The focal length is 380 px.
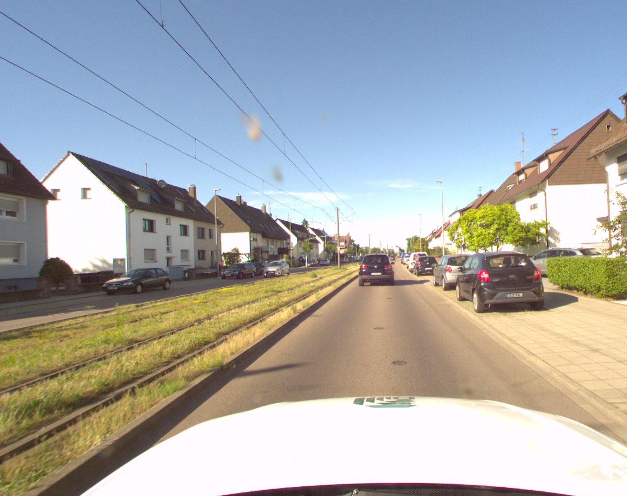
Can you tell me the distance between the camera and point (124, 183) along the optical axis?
39508 mm

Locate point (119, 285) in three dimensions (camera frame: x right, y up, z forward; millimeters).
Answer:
(-9811, -1954, 21729)

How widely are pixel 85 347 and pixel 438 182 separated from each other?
113 ft

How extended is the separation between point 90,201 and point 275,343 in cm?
3584

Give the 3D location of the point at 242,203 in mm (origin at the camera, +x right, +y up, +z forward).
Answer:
(-13096, 8702, 77776)

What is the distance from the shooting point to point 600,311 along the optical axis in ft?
24.1

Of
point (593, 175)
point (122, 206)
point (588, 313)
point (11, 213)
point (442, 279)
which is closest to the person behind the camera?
point (588, 313)

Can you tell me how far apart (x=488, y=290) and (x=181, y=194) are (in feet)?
163

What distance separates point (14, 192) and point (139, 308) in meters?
18.6

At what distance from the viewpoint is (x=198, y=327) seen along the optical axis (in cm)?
863

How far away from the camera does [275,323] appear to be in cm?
845

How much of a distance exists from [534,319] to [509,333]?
56.7 inches

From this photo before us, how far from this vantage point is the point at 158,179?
47.9m

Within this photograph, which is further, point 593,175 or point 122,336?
point 593,175

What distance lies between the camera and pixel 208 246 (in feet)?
168

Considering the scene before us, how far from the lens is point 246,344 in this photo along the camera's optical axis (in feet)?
21.4

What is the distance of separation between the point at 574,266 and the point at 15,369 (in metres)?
12.9

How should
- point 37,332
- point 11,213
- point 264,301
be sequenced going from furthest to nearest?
point 11,213, point 264,301, point 37,332

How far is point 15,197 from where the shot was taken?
2708 cm

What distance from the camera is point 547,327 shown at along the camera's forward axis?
6.55 m

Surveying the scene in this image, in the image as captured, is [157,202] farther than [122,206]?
Yes

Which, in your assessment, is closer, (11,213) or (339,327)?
(339,327)

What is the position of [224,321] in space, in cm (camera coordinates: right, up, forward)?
(-201, -172, 941)
